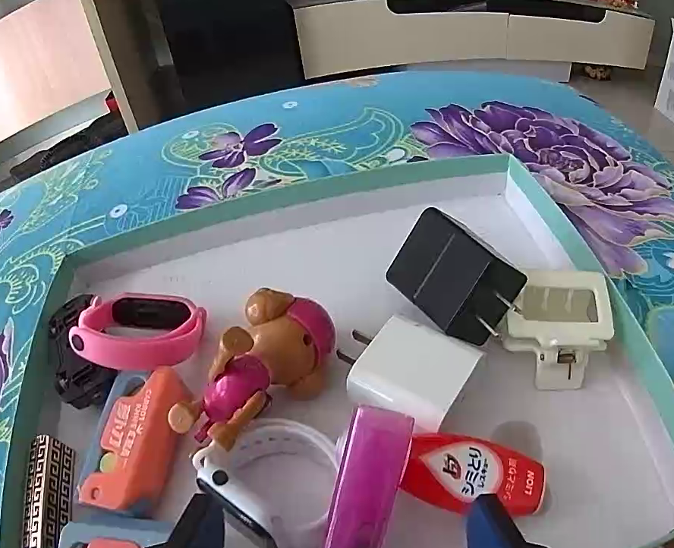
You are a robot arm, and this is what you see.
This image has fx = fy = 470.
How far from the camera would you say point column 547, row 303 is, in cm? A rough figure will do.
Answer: It's roughly 19 cm from the lens.
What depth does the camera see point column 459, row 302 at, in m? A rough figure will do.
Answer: Maybe 0.18 m.
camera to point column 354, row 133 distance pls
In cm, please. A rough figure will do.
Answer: Close to 36 cm.
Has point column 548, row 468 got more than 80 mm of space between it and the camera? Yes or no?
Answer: yes
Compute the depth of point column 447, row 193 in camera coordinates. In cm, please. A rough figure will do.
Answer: I'd estimate 29 cm.
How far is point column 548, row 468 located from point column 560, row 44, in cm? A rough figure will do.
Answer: Approximately 161 cm.
